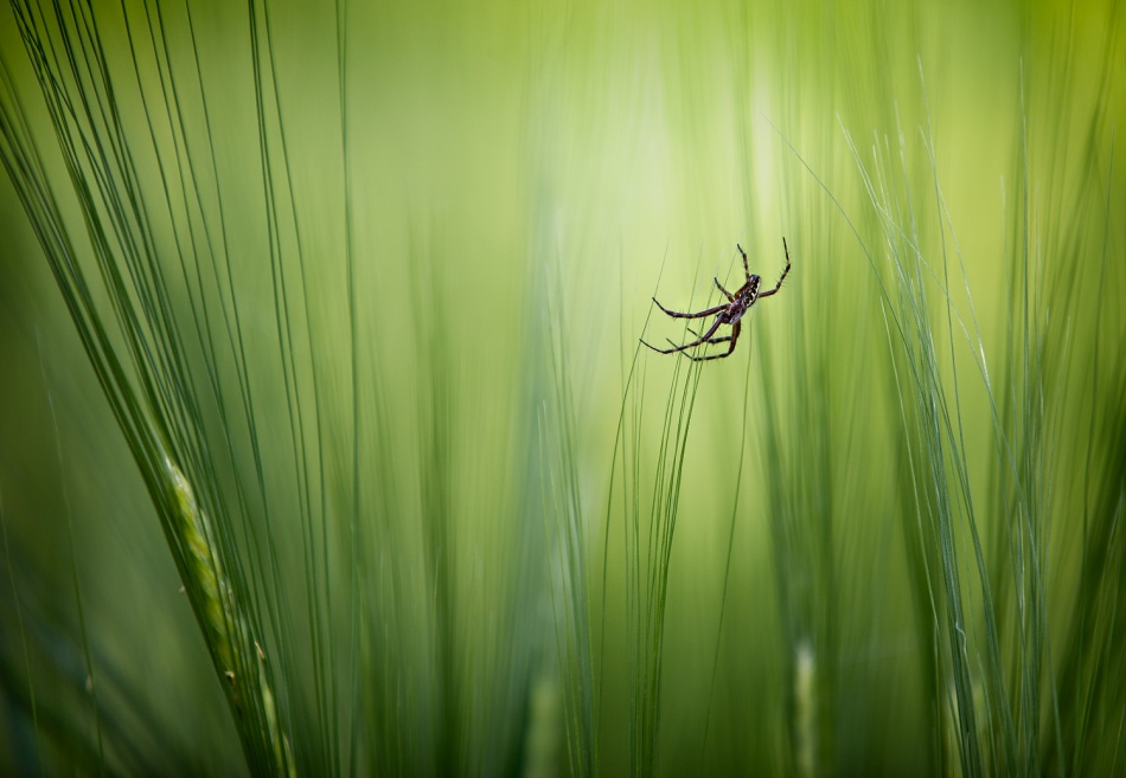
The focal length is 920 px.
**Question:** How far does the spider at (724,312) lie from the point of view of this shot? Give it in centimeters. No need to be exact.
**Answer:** About 15 centimeters

